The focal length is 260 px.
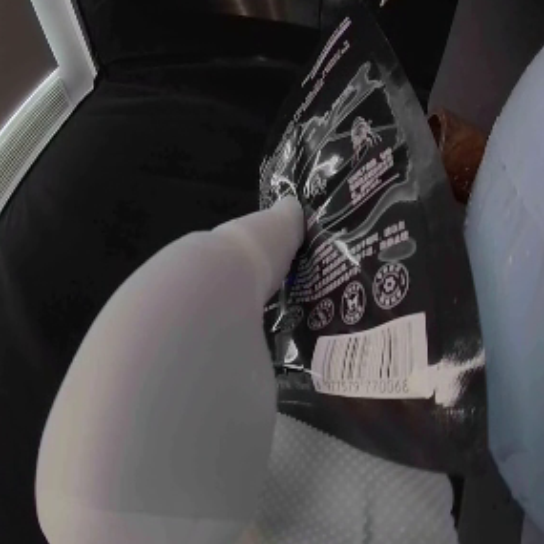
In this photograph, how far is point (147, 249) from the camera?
70.9 centimetres

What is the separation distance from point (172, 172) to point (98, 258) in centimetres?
34.5

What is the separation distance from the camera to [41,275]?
65.2cm

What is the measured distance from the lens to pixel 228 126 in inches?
36.47

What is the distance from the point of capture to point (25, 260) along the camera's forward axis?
0.668 m

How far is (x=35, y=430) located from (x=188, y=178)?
31.28 inches

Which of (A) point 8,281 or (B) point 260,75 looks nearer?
(A) point 8,281

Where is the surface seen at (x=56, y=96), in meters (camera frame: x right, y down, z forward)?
(-1.031, -0.724, 0.885)

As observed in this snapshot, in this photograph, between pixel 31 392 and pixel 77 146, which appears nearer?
pixel 31 392

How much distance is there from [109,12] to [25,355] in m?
1.219

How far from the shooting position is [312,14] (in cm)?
83.8

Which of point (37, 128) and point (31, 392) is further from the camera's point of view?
point (37, 128)

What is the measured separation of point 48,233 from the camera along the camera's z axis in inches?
28.28

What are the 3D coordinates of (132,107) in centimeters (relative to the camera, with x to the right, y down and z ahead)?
(-61.7, -61.8, 99.2)

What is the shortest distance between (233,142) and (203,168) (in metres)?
0.145

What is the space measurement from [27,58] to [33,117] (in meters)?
0.233

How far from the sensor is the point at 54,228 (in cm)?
73.0

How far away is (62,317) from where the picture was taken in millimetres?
604

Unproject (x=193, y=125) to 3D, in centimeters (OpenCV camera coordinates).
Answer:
(-29.5, -46.9, 93.2)

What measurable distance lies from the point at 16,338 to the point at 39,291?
15.3 centimetres

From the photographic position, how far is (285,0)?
2.640 feet
